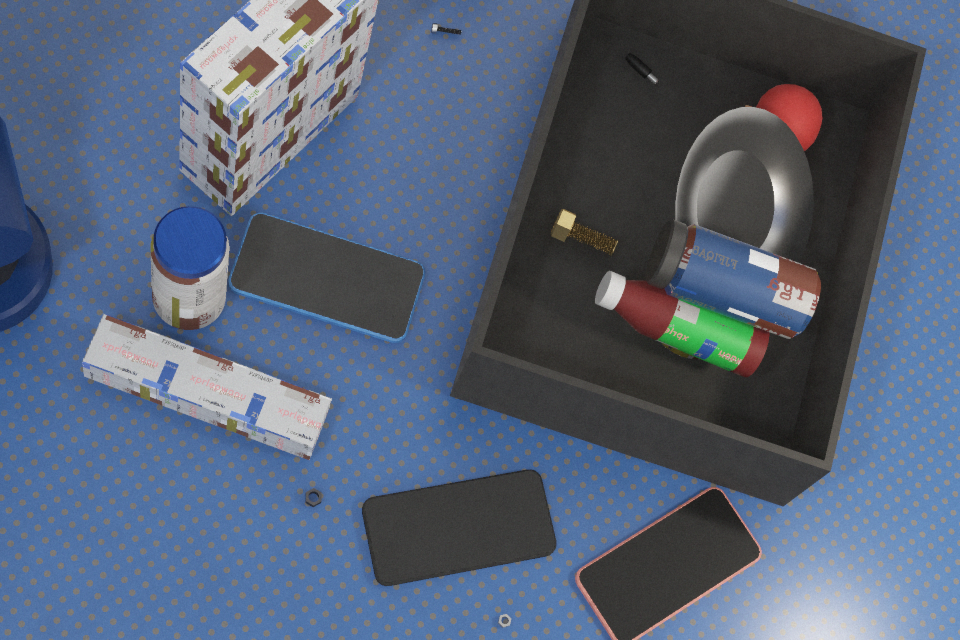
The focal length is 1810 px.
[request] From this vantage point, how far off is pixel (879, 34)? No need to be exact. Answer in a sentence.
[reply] The depth at pixel (879, 34) is 1.6 meters.
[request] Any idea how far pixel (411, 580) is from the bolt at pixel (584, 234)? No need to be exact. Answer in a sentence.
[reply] From pixel (411, 580) to the bolt at pixel (584, 234) it is 0.3 meters.
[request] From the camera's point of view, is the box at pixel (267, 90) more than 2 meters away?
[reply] No
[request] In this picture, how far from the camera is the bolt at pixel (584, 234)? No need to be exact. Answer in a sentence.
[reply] The range from the camera to the bolt at pixel (584, 234) is 1.6 meters.
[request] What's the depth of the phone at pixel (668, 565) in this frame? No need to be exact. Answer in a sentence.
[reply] The phone at pixel (668, 565) is at a depth of 1.5 meters.
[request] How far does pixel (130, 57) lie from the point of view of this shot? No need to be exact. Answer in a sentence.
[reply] From where the picture was taken, pixel (130, 57) is about 1.6 meters away.
